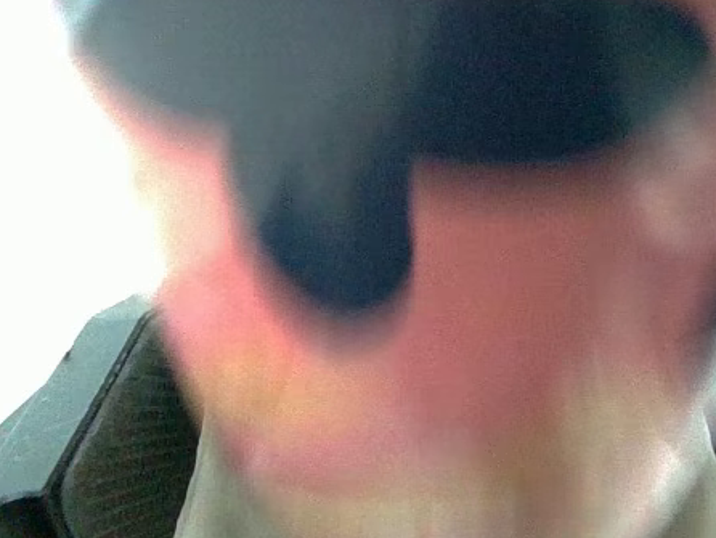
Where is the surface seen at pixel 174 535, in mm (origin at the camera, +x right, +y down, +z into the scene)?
(-22, 32, 78)

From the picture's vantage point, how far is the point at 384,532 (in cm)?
6.7

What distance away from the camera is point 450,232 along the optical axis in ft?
0.200

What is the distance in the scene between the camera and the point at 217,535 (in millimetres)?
85

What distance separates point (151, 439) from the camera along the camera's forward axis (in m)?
0.075

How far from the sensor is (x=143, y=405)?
73mm

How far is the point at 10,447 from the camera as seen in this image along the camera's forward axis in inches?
2.48

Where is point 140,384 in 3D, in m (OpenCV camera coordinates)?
(-0.024, 0.013, 0.073)

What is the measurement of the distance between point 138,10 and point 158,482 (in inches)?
2.04

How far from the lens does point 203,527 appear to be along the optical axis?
0.086 meters

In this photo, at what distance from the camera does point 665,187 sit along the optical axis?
58mm

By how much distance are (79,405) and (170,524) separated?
0.021m

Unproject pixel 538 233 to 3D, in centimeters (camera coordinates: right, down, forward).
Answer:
(1.7, -0.3, 6.0)

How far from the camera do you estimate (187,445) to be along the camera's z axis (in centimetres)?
7.9
